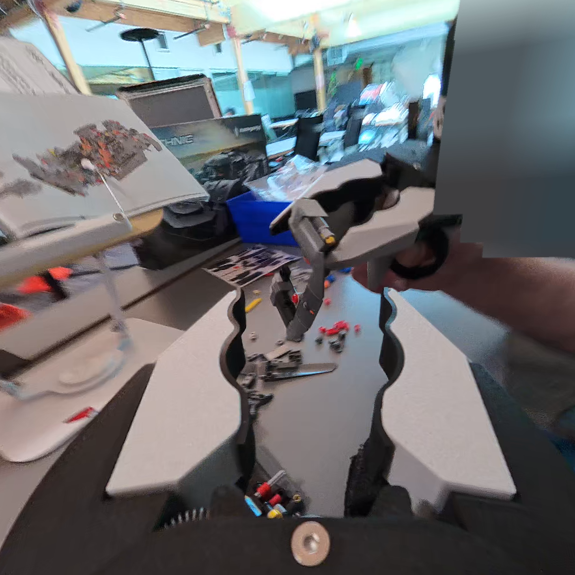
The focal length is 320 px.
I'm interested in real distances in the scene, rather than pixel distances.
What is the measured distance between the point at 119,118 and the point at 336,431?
50.9 cm

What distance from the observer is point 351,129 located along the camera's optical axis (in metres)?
3.27

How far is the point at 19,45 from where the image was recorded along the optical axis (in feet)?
1.58

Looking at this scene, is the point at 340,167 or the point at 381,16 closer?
the point at 340,167

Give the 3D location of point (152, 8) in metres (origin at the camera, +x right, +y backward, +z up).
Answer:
(-1.989, -5.579, 4.195)

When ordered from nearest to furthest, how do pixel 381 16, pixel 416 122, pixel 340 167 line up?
pixel 340 167
pixel 416 122
pixel 381 16

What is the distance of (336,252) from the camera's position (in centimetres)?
17.1

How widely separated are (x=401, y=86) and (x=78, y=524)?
20.533 feet

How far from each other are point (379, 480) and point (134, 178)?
0.45 metres

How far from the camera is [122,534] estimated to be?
5.2 centimetres

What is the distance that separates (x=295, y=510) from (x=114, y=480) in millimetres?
206

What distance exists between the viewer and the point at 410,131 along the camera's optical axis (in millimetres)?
1788

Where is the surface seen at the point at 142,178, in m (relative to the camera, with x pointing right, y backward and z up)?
(-0.186, -0.454, 0.139)

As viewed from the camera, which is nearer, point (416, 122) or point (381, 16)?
point (416, 122)

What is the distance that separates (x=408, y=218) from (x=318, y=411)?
206 millimetres

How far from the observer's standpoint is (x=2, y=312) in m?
2.03

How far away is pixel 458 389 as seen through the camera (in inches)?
2.97

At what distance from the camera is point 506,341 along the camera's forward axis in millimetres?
340

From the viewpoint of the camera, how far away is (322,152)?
3.30 metres

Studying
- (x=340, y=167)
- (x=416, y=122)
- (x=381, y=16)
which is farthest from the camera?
(x=381, y=16)

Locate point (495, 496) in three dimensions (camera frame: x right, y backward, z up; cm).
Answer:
(3.9, -5.2, -3.9)
